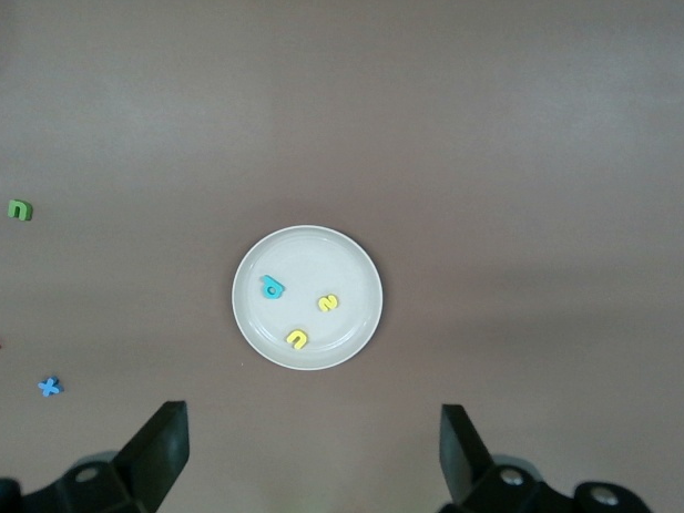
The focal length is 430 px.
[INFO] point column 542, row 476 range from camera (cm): 63.5
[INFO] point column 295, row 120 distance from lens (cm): 54.7
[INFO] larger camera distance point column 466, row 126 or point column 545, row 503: point column 466, row 126
